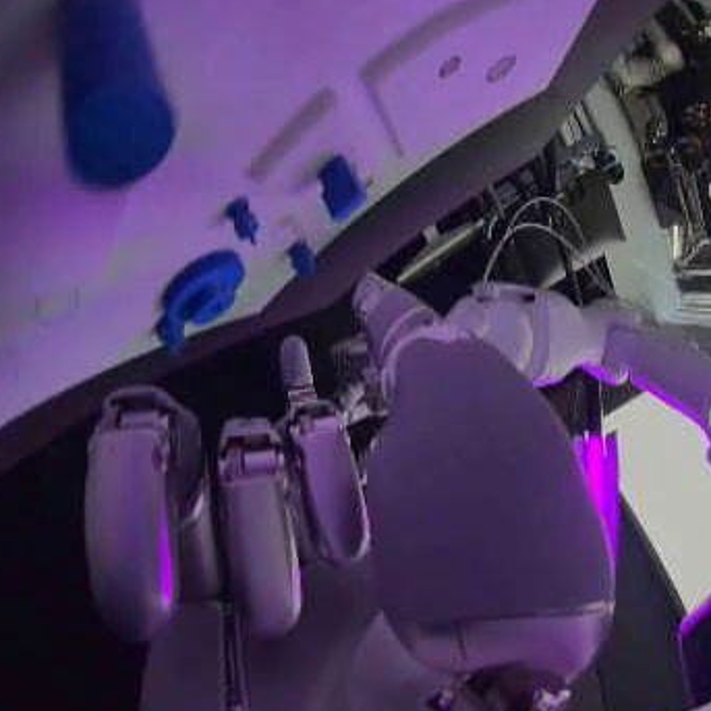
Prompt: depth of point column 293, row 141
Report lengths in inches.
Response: 4.7 inches

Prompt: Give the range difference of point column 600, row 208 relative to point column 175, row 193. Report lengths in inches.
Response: 34.7 inches

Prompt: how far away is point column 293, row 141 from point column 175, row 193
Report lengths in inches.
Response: 2.2 inches

